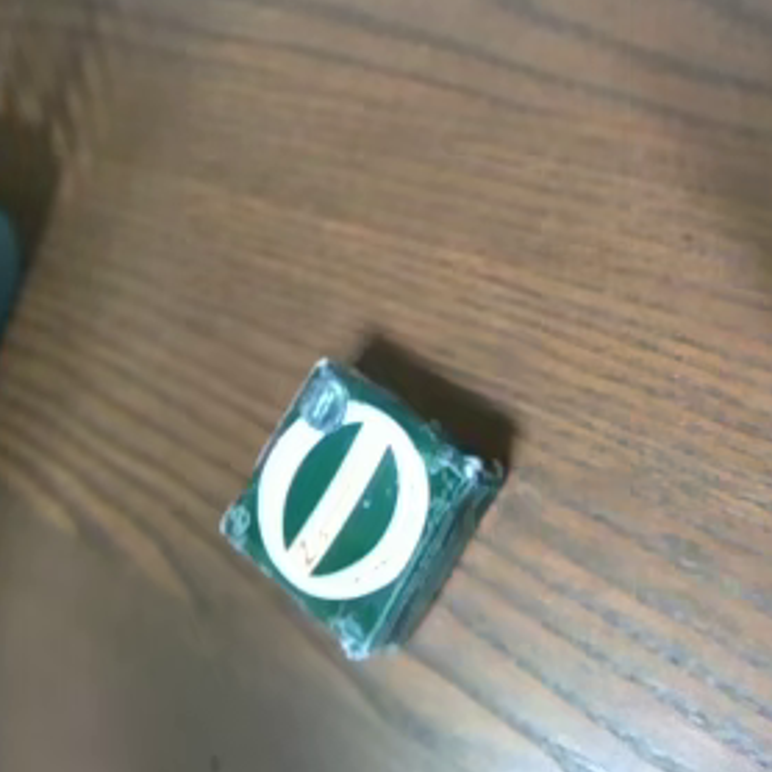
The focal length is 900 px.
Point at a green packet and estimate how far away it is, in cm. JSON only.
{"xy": [354, 512], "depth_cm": 25.8}
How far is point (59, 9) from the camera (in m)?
0.424
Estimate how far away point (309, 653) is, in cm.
27.8
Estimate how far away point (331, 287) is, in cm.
30.9
